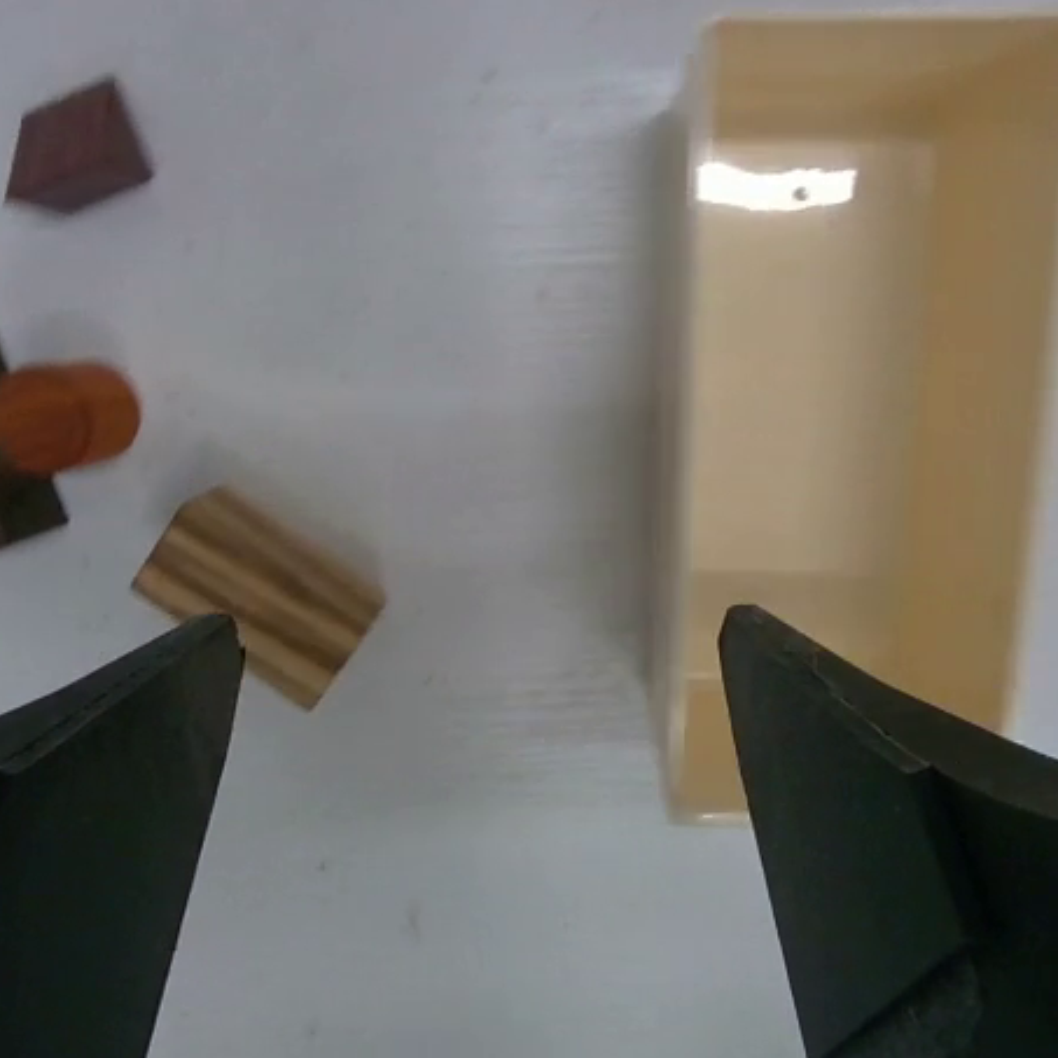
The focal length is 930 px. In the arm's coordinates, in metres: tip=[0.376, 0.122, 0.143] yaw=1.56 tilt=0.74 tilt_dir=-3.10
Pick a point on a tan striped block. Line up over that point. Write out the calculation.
Tan striped block: pixel (260, 596)
Where the gripper would land: (514, 519)
Offset right in the picture ≈ -0.066 m
Offset up in the picture ≈ -0.016 m
Picture right, in the arm's axes = (cos(yaw), sin(yaw)) = (cos(1.56), sin(1.56)) = (0.011, 1.000)
Picture up, in the arm's axes = (-sin(yaw), cos(yaw)) = (-1.000, 0.011)
Move = offset right * picture right + offset up * picture up = -0.066 * (0.011, 1.000) + (-0.016) * (-1.000, 0.011) = (0.015, -0.066) m
Target = tip + move = (0.376, 0.122) + (0.015, -0.066) = (0.391, 0.056) m
Distance to move = sqrt(0.015^2 + (-0.066)^2) = 0.068 m
Lined up already (within 0.02 m)? 0.068 >= 0.02, so no
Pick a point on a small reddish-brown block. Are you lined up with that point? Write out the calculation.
Small reddish-brown block: pixel (73, 145)
Where the gripper would land: (514, 519)
Offset right in the picture ≈ -0.110 m
Offset up in the picture ≈ 0.101 m
Picture right, in the arm's axes = (cos(yaw), sin(yaw)) = (cos(1.56), sin(1.56)) = (0.011, 1.000)
Picture up, in the arm's axes = (-sin(yaw), cos(yaw)) = (-1.000, 0.011)
Move = offset right * picture right + offset up * picture up = -0.110 * (0.011, 1.000) + 0.101 * (-1.000, 0.011) = (-0.102, -0.109) m
Target = tip + move = (0.376, 0.122) + (-0.102, -0.109) = (0.274, 0.013) m
Distance to move = sqrt((-0.102)^2 + (-0.109)^2) = 0.149 m
Lined up (within 0.02 m)? 0.149 >= 0.02, so no
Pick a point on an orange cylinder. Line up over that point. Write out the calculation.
Orange cylinder: pixel (64, 412)
Where the gripper would land: (514, 519)
Offset right in the picture ≈ -0.114 m
Offset up in the picture ≈ 0.033 m
Picture right, in the arm's axes = (cos(yaw), sin(yaw)) = (cos(1.56), sin(1.56)) = (0.011, 1.000)
Picture up, in the arm's axes = (-sin(yaw), cos(yaw)) = (-1.000, 0.011)
Move = offset right * picture right + offset up * picture up = -0.114 * (0.011, 1.000) + 0.033 * (-1.000, 0.011) = (-0.034, -0.114) m
Target = tip + move = (0.376, 0.122) + (-0.034, -0.114) = (0.342, 0.008) m
Distance to move = sqrt((-0.034)^2 + (-0.114)^2) = 0.119 m
Lined up already (within 0.02 m)? 0.119 >= 0.02, so no
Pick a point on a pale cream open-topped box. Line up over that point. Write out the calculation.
Pale cream open-topped box: pixel (867, 388)
Where the gripper would land: (514, 519)
Offset right in the picture ≈ 0.097 m
Offset up in the picture ≈ 0.035 m
Picture right, in the arm's axes = (cos(yaw), sin(yaw)) = (cos(1.56), sin(1.56)) = (0.011, 1.000)
Picture up, in the arm's axes = (-sin(yaw), cos(yaw)) = (-1.000, 0.011)
Move = offset right * picture right + offset up * picture up = 0.097 * (0.011, 1.000) + 0.035 * (-1.000, 0.011) = (-0.034, 0.097) m
Target = tip + move = (0.376, 0.122) + (-0.034, 0.097) = (0.342, 0.219) m
Distance to move = sqrt((-0.034)^2 + 0.097^2) = 0.103 m
Lined up already (within 0.02 m)? 0.103 >= 0.02, so no
